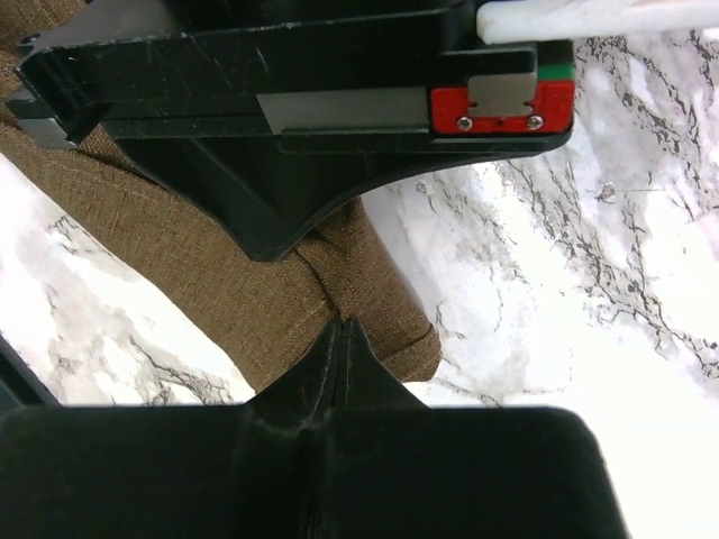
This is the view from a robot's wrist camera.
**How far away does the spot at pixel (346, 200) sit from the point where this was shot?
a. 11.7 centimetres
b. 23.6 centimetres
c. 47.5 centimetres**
a

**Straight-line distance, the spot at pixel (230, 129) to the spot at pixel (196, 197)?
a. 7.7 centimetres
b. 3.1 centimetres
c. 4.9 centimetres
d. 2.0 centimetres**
c

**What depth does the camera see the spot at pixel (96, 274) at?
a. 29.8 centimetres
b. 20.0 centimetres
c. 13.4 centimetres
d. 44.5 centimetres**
b

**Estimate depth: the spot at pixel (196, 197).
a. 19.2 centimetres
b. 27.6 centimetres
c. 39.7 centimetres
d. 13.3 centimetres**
d

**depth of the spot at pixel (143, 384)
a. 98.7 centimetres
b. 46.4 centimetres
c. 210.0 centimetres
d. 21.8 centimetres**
d

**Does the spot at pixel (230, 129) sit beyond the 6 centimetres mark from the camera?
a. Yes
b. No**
a

